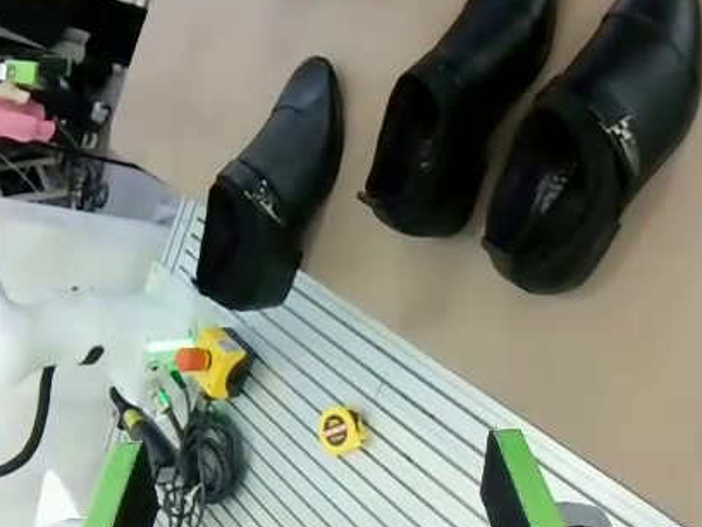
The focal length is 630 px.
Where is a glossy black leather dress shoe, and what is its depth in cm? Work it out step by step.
Location: (270, 190)
Edges: (223, 304), (324, 60)
Size in pixels = sqrt((324 - 223)**2 + (304 - 60)**2) = 264 px
True size ~ 27.0 cm
Depth = focal length * true size / size in pixels = 630 * 27.0 / 264 = 64.4 cm
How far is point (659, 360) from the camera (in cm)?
39.8
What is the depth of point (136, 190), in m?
2.763
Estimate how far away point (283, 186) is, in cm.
61.0
